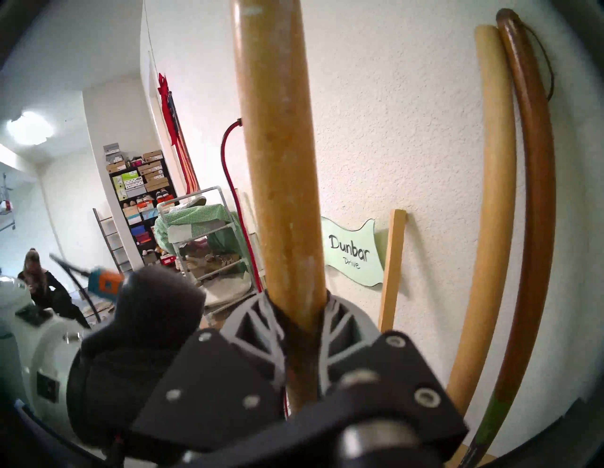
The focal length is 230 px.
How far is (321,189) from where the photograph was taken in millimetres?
535

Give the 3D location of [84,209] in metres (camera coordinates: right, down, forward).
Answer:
(-4.716, -0.494, 4.322)

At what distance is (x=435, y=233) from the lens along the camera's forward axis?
340mm

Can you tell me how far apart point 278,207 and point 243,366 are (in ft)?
0.18

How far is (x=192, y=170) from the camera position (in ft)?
5.47

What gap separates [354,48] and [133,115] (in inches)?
150.53

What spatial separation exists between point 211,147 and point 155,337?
3.784 feet

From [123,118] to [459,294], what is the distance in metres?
4.10

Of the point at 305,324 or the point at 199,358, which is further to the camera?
the point at 305,324

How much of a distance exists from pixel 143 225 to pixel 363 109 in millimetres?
3471

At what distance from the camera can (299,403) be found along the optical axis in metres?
0.12

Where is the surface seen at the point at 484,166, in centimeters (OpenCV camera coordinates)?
(18.4, -6.5, 20.1)

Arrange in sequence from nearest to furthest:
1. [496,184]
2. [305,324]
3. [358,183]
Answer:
[305,324] → [496,184] → [358,183]

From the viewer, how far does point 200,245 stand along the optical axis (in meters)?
1.11

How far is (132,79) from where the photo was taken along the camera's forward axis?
9.334 ft

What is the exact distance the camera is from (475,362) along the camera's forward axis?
0.647 feet

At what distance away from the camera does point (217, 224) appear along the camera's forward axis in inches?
42.12

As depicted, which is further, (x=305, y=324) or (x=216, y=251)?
(x=216, y=251)

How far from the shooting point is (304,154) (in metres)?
0.09

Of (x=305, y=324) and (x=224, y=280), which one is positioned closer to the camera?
(x=305, y=324)

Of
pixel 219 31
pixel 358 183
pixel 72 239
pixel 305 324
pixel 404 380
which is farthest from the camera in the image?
pixel 72 239

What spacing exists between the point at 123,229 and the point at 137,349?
12.041 feet

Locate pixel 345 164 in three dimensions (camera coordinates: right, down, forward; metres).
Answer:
(0.094, -0.134, 0.450)
